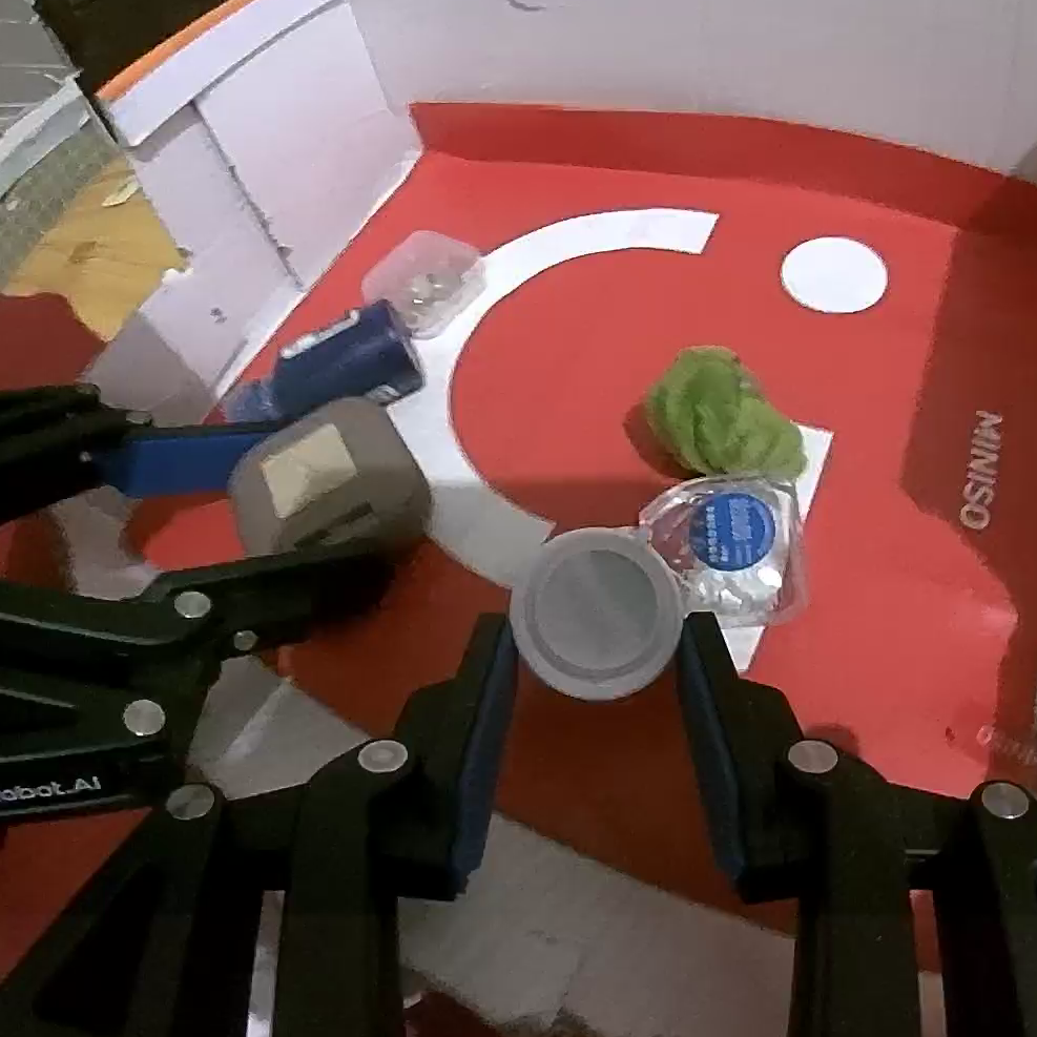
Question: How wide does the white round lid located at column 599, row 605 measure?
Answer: ~32 mm

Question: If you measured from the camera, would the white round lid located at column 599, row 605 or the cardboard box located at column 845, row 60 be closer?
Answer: the white round lid

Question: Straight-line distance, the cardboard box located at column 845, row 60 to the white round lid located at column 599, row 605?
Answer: ~165 mm

